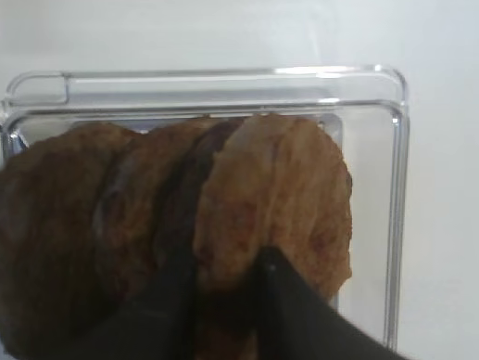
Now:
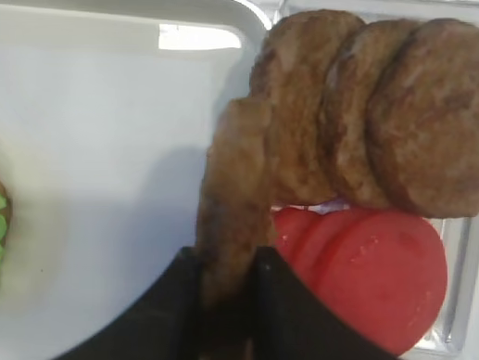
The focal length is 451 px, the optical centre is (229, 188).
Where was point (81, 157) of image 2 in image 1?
out of view
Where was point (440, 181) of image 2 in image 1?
hidden
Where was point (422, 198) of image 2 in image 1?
hidden
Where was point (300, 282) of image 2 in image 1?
on the gripper
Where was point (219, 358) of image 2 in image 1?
moved
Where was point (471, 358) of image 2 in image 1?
out of view
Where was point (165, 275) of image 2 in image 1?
on the gripper
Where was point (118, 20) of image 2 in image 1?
out of view
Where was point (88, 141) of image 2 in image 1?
out of view
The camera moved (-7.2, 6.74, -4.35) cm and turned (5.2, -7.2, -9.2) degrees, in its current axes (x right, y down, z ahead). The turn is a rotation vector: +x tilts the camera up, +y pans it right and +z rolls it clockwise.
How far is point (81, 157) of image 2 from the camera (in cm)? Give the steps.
In image 1: out of view, so can't triangulate
Depth: about 26.5 cm
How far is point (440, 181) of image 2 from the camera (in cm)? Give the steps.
In image 1: hidden, so can't triangulate
Depth: about 21.1 cm
